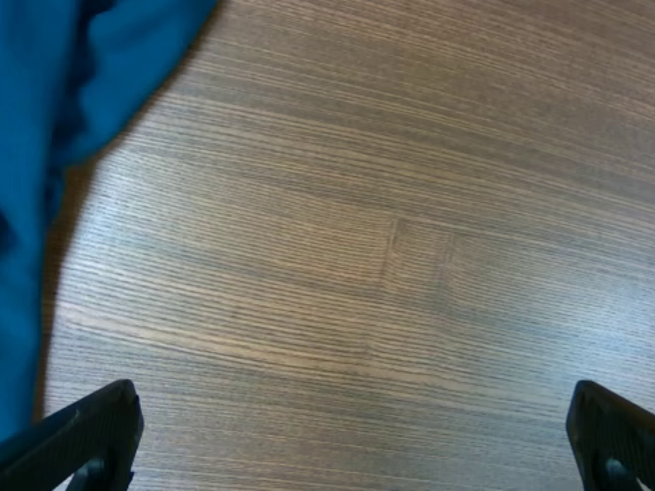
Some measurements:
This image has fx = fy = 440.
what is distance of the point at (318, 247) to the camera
10.0 in
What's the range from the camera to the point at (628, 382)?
10.8 in
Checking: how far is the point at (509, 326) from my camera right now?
10.4 in
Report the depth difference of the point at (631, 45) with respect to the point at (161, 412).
1.6 in
